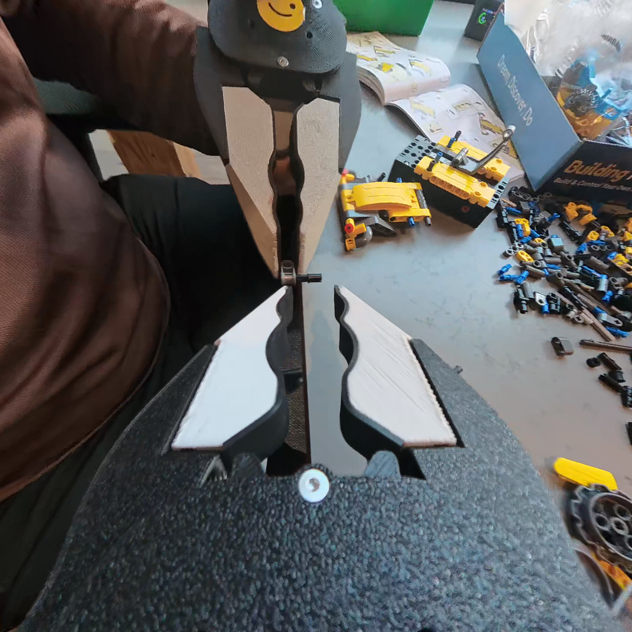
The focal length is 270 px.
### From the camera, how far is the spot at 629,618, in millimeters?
Roughly 134 mm

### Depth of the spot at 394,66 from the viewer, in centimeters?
Roughly 36.0 cm

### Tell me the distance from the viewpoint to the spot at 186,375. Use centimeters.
Roughly 8.1 cm

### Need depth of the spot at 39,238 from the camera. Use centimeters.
Roughly 17.0 cm

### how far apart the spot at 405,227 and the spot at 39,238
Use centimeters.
Roughly 28.1 cm

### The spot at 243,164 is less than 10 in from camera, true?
Yes

